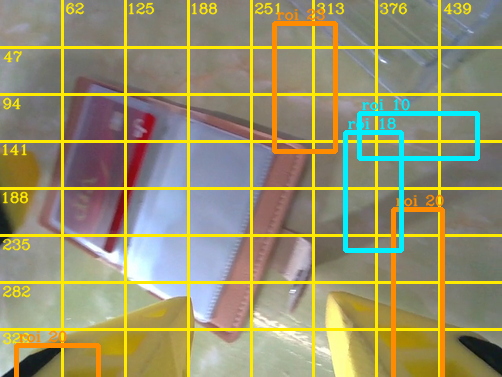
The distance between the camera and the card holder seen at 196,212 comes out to 0.16 metres.
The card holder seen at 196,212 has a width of 0.11 metres.
